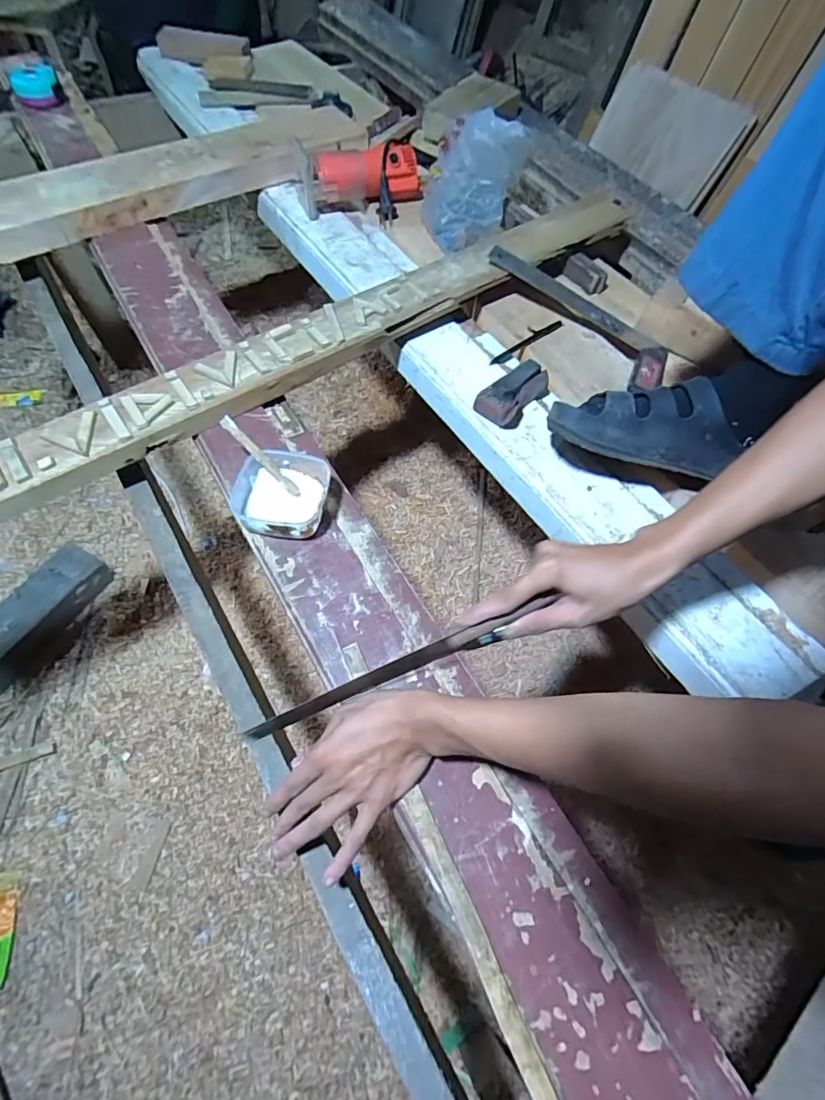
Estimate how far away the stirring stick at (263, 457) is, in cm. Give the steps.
Endpoints: (222, 418), (298, 495)
Real size: about 11.8 cm
Size in the image = sqrt((298 - 222)^2 + (495 - 418)^2) = 108 px
Focal length: about 490 px
Distance from the camera = focal length * real size / size in the image = 490 * 11.8 / 108 = 53.5 cm
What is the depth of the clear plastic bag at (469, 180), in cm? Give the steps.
Endpoints: (498, 116), (444, 252)
Real size: about 23.7 cm
Size in the image = sqrt((498 - 444)^2 + (252 - 116)^2) = 146 px
Distance from the camera = focal length * real size / size in the image = 490 * 23.7 / 146 = 79.5 cm
